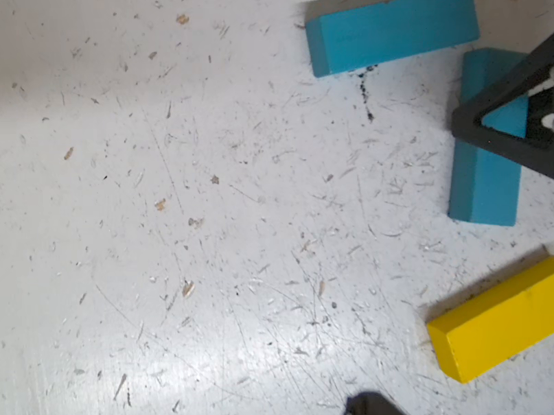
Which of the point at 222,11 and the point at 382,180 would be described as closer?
the point at 222,11

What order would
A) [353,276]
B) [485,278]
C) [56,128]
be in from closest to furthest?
[56,128] → [353,276] → [485,278]

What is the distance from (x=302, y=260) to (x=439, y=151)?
0.10 meters

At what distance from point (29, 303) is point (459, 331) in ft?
0.77

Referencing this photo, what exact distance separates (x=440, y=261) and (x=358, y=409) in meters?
0.22

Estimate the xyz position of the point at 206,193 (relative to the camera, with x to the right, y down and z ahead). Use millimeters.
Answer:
(-38, -7, 247)

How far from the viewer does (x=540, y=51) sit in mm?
248

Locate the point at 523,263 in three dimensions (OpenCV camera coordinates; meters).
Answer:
(0.135, 0.028, 0.340)

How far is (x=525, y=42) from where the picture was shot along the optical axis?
0.32m

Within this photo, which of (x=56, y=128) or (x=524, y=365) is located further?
(x=524, y=365)

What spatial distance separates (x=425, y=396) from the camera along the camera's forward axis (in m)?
0.32

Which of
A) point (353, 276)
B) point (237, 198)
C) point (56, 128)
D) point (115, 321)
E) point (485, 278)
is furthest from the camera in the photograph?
point (485, 278)

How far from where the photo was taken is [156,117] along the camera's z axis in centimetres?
23.1

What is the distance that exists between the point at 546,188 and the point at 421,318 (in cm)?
10.7

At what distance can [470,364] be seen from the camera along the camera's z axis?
1.024 ft

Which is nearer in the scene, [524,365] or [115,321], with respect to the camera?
[115,321]

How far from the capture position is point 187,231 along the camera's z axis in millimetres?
245

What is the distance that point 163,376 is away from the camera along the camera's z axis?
0.815ft

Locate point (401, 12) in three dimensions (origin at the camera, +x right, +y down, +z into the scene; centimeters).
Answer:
(6.1, -9.7, 26.7)

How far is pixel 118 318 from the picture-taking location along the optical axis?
0.23 metres

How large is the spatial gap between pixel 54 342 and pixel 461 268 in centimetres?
23.6

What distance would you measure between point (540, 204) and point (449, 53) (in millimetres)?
103

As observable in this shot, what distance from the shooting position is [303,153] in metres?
0.27
